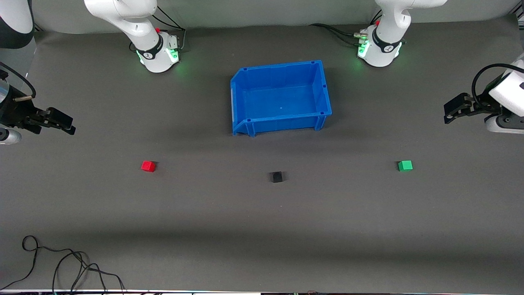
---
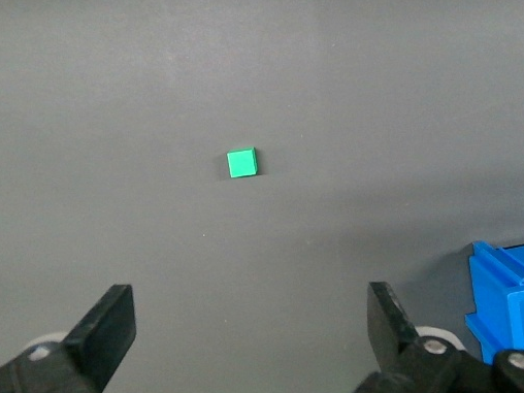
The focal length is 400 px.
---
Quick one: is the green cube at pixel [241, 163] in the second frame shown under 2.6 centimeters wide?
Nope.
